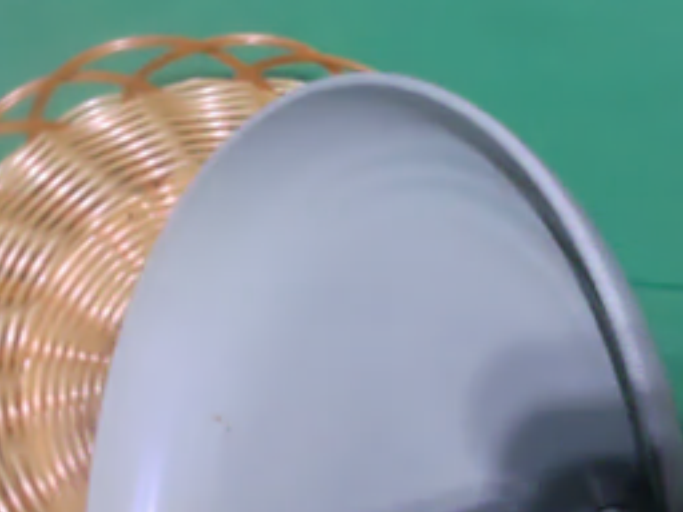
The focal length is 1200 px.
The camera's distance to pixel (145, 142) comes out to 397 mm.
The estimated distance from pixel (380, 297) to pixel (526, 364) is 33 mm.
The Euclidean distance from pixel (196, 385) to pixel (145, 142) measures 171 mm.
Pixel (297, 297) is at a depth of 228 mm.
Pixel (526, 364) sits 196 mm from the camera.
